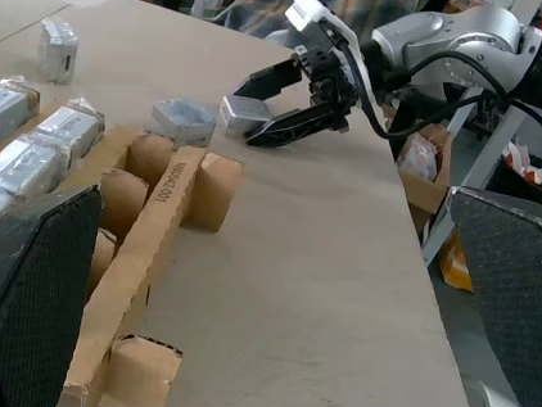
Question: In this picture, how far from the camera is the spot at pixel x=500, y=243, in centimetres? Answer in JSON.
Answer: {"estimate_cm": 9}

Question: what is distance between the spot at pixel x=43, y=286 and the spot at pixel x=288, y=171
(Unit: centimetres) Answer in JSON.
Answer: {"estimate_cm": 34}

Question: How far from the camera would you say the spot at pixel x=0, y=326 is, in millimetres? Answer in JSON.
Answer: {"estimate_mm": 59}

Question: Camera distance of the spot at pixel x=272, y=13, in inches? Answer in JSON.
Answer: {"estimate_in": 38}

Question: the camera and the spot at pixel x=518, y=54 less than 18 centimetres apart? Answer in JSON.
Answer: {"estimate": false}

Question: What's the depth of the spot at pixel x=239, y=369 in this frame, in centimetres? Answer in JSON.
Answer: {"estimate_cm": 25}

